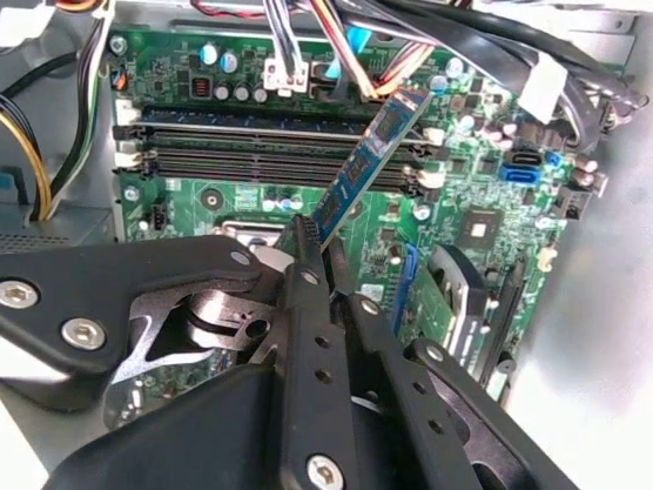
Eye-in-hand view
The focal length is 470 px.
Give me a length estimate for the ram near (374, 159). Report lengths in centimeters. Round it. 6
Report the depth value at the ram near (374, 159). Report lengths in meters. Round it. 0.15
